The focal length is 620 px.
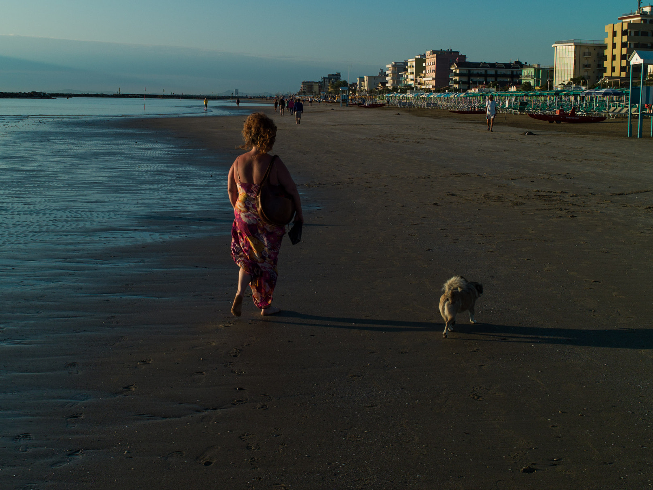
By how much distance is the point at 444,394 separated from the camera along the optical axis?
3501 mm

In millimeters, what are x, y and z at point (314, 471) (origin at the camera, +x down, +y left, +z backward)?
(984, 53, -2706)

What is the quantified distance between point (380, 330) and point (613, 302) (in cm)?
203

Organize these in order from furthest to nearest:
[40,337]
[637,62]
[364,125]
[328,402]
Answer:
1. [364,125]
2. [637,62]
3. [40,337]
4. [328,402]

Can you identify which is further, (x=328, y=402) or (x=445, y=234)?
(x=445, y=234)

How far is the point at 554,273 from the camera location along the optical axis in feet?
19.4

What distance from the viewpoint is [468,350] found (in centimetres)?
416

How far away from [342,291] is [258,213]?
1.24 meters

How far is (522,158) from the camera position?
53.2 feet

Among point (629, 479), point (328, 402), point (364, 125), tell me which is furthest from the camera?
point (364, 125)

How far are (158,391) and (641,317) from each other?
3561mm

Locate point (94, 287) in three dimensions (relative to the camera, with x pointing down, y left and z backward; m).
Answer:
(0.37, 2.00, -5.28)

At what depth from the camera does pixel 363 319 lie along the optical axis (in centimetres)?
470

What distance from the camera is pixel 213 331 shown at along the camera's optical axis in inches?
172

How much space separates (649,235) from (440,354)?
15.3ft

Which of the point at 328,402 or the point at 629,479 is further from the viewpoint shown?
the point at 328,402

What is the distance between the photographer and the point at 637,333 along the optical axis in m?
4.46

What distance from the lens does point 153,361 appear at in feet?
12.5

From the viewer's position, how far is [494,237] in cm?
741

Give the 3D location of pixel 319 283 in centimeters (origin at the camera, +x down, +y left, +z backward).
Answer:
(34, 7, -560)

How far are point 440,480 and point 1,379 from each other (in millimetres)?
2480

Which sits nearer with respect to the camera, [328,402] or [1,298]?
[328,402]

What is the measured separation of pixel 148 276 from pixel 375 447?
3.43 metres
